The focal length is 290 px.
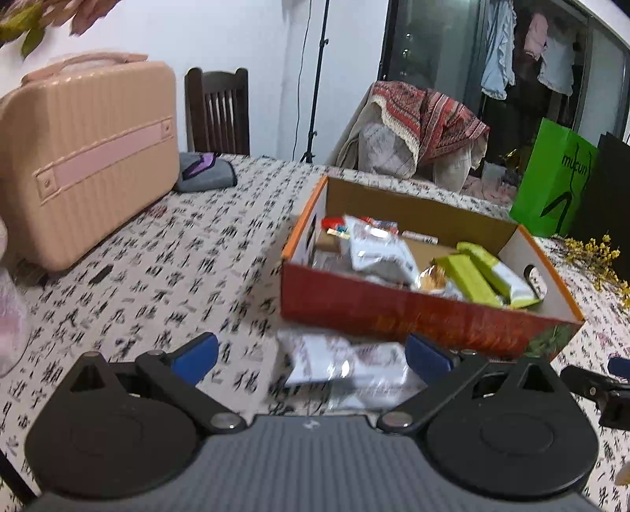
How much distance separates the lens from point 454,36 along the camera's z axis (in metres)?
1.361

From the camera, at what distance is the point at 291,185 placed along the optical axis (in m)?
0.548

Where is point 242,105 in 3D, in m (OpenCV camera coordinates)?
(-0.268, -0.599, 0.990)

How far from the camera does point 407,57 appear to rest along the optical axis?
1.509 metres

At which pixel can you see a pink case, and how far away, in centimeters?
[83,158], 24.9 centimeters

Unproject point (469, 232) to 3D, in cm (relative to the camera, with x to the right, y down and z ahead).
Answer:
(24.5, -4.6, 41.4)

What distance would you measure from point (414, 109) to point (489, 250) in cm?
84.5

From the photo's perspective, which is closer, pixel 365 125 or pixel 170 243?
pixel 170 243

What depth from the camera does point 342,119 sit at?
1631 mm

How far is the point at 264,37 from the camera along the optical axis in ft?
3.618

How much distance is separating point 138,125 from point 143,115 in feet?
0.056

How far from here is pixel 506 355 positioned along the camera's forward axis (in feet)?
0.823

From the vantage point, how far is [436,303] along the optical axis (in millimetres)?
224

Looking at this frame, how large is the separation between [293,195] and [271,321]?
29.7cm

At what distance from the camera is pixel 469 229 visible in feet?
1.348

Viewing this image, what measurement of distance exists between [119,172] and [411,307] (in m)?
0.385

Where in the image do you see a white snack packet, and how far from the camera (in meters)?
(347,362), 0.210 meters

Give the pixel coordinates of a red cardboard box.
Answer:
[394,311]

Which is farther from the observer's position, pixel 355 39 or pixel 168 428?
pixel 355 39

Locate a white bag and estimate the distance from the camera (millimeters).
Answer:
(378, 252), 260 millimeters

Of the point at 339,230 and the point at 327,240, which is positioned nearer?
the point at 339,230

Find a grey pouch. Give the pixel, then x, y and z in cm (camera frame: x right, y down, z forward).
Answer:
(205, 173), at (-20.6, -17.0, 52.2)
